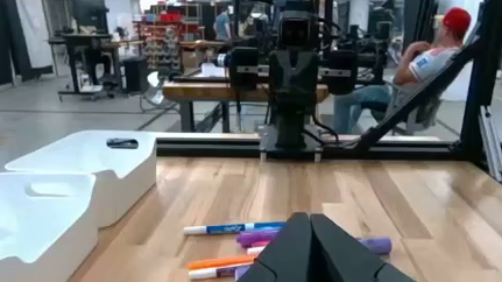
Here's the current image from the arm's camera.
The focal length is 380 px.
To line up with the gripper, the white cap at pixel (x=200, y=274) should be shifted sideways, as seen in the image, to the right.
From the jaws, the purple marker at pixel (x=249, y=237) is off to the left as seen in the photo.
